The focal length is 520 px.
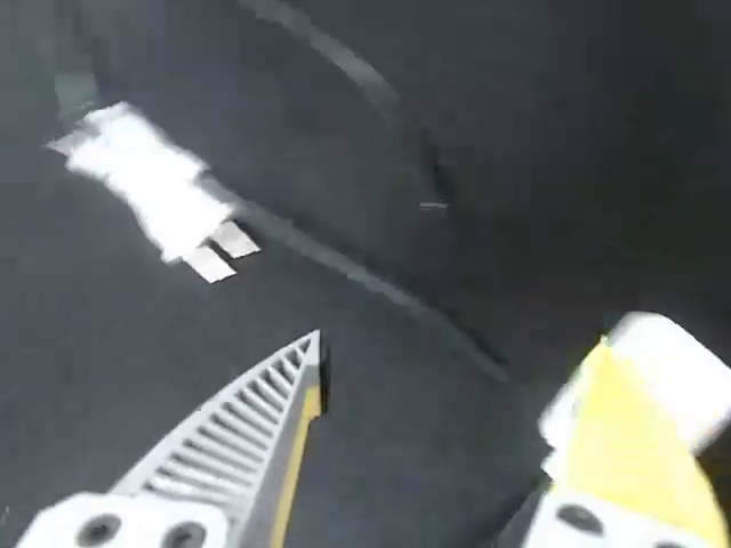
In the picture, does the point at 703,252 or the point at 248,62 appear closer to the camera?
the point at 703,252

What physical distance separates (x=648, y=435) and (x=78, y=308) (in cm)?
18.9

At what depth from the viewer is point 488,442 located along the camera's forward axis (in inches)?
6.81

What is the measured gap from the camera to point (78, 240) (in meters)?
0.200

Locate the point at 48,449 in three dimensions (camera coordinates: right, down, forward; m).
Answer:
(-0.114, 0.069, 0.196)

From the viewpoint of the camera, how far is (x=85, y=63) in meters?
0.204

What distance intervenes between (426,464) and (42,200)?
6.88 inches

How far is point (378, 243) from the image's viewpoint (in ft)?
0.600

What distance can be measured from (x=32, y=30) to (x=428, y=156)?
0.551 feet

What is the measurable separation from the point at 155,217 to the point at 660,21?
7.46 inches

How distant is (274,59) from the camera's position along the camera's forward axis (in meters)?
0.193

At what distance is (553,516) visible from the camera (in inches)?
2.84

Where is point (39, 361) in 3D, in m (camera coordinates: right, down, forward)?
(-0.120, 0.036, 0.199)

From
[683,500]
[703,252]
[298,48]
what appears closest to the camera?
[683,500]

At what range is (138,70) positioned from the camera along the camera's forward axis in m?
0.201

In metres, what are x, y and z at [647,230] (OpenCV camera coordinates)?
(0.097, -0.012, 0.171)

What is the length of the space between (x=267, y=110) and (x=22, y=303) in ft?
0.396

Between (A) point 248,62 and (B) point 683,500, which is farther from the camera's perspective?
(A) point 248,62

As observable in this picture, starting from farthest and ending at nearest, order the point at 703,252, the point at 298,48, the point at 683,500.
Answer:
the point at 298,48 → the point at 703,252 → the point at 683,500

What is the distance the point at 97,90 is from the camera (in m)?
0.203

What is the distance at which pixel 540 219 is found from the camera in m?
0.175

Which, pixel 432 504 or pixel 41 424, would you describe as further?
pixel 41 424

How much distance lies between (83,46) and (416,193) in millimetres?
144
